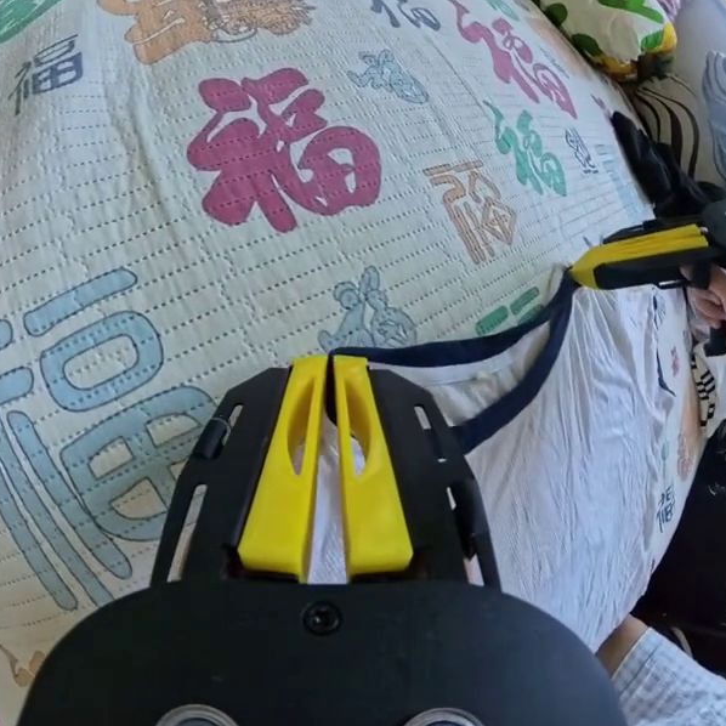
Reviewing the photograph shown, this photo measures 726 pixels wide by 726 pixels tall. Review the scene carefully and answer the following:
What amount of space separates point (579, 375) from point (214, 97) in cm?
33.4

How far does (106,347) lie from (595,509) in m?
0.40

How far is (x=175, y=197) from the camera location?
145 millimetres

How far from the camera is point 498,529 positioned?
0.21 m

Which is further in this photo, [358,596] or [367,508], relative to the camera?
[367,508]

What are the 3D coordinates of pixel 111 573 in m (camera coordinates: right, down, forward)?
(-0.118, 0.103, 0.116)

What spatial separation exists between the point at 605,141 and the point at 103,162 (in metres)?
0.60

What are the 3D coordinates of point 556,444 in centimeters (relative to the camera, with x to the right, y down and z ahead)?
(15.1, 6.4, 23.9)

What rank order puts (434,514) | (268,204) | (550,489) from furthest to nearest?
(550,489) > (268,204) > (434,514)

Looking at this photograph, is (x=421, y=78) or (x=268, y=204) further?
(x=421, y=78)

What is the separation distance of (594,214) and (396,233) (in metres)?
0.27

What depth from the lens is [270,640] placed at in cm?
4.2

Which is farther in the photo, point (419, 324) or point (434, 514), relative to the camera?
point (419, 324)

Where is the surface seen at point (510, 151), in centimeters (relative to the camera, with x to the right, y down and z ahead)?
(13.3, -18.2, 24.9)

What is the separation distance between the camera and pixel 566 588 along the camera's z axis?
0.826 ft

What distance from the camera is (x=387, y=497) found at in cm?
7.4

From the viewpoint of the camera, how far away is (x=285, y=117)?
0.17m

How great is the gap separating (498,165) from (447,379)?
0.612 ft

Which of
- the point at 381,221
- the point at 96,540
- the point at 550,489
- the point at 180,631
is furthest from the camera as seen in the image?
the point at 550,489

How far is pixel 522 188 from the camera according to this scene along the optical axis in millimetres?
248

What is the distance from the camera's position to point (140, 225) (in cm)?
13.6

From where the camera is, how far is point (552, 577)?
0.24m

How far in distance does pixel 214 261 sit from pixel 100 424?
0.312 ft
